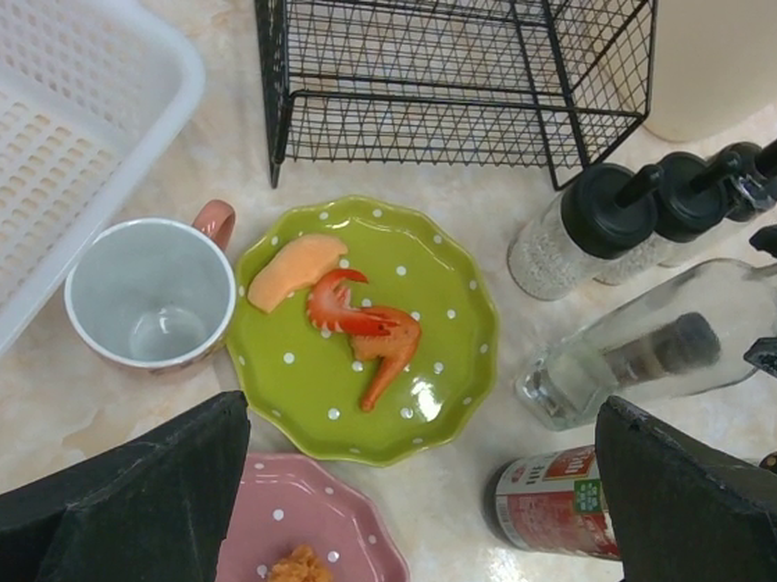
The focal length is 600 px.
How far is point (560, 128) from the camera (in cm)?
55.0
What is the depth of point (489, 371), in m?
0.439
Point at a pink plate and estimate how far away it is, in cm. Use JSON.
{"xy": [332, 516], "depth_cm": 38.8}
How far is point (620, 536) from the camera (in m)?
0.128
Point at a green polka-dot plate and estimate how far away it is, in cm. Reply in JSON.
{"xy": [444, 361], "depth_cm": 44.3}
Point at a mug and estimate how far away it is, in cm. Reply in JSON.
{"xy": [150, 295], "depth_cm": 38.0}
